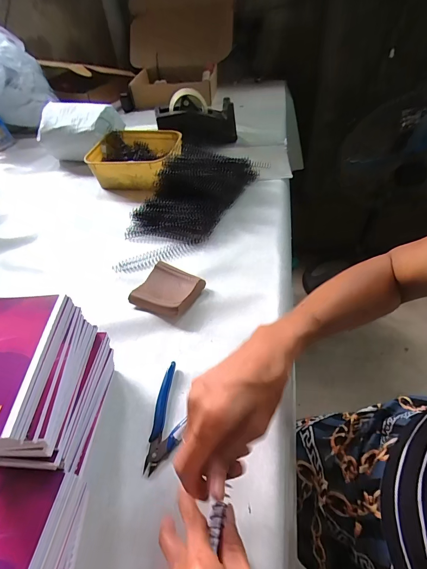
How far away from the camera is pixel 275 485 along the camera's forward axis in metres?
0.295

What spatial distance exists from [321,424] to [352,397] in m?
0.990

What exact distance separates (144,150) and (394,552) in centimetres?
82.6

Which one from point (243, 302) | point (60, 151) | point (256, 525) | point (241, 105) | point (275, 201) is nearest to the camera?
point (256, 525)

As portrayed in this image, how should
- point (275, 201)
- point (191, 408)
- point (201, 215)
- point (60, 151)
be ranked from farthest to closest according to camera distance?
point (60, 151), point (275, 201), point (201, 215), point (191, 408)

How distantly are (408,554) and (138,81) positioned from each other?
1.354m

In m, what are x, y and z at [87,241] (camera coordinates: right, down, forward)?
(-0.244, -0.084, 0.586)

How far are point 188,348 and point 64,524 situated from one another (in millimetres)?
210

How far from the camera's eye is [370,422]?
16.57 inches

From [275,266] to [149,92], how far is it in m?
0.978

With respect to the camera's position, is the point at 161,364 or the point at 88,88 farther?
the point at 88,88

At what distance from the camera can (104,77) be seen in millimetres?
1019

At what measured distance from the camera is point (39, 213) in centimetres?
70.9

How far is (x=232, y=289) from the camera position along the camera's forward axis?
0.466 meters

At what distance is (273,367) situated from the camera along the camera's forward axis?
234mm

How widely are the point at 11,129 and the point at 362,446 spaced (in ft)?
4.024

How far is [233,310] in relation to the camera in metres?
0.440

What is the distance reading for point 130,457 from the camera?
12.53 inches

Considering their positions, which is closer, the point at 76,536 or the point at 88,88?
the point at 76,536

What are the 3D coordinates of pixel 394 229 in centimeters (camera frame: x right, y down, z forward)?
(86.4, -26.1, 144.3)

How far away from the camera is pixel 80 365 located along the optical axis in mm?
312

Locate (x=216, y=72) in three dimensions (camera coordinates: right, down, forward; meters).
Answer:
(0.011, -0.760, 1.081)

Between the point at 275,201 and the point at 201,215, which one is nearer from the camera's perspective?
the point at 201,215
